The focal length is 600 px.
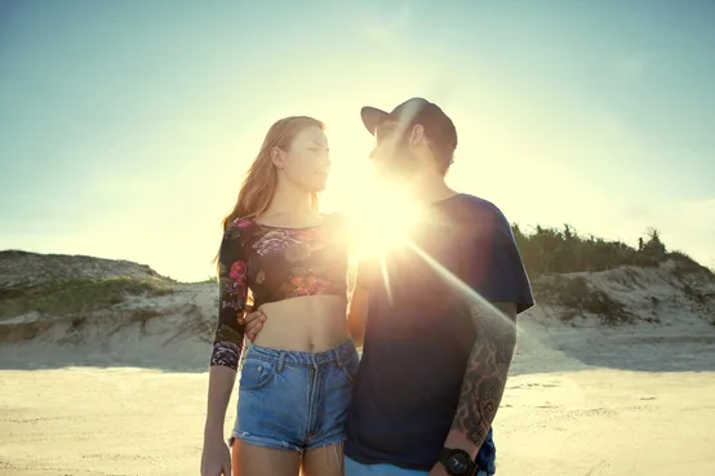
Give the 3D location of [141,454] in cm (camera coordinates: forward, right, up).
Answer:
(556, -198, -198)

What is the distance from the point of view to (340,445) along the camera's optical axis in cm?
248

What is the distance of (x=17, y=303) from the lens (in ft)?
55.3

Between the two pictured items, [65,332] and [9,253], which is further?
[9,253]

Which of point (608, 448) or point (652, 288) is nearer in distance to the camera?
point (608, 448)

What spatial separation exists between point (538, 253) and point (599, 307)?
3079mm

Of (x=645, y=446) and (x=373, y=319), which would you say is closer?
(x=373, y=319)

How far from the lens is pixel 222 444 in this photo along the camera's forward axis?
2.37 meters

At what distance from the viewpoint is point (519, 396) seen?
8.15 meters

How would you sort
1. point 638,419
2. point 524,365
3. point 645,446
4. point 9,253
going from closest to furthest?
point 645,446
point 638,419
point 524,365
point 9,253

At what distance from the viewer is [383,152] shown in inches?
89.0

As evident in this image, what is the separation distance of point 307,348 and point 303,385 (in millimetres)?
156

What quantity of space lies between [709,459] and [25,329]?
15246 millimetres

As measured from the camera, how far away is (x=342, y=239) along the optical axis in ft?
9.36

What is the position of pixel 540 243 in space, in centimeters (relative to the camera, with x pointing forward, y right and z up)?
(1867, 568, -16)

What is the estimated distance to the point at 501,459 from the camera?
5173 mm

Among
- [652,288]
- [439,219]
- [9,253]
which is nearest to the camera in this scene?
[439,219]

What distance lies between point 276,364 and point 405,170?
96 cm

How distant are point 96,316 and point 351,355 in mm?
14505

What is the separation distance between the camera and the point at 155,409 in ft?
25.8

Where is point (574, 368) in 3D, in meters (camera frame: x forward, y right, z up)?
(10.91, 3.95, -2.37)

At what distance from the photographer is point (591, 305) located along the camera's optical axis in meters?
15.7

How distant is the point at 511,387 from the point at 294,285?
7.06m
